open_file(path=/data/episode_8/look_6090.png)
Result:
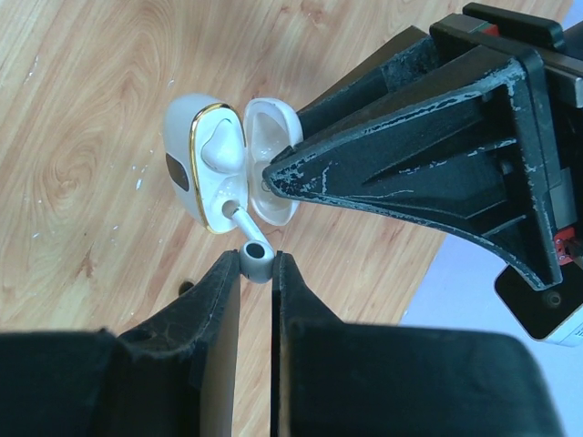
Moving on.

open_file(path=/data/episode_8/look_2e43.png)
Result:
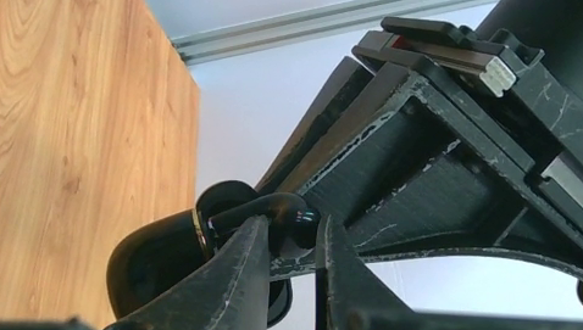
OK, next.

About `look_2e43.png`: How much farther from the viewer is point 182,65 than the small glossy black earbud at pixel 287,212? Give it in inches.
Approx. 23.0 inches
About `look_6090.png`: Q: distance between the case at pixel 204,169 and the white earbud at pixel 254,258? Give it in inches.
Approx. 1.4 inches
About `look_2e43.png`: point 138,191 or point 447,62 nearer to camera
Point 447,62
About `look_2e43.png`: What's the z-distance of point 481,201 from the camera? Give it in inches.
Approx. 6.5 inches
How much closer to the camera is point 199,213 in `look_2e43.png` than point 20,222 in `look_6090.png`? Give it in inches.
4.1 inches
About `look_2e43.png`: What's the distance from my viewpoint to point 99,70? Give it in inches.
Approx. 19.6 inches
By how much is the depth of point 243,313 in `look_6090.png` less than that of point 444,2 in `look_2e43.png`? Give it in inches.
12.2 inches
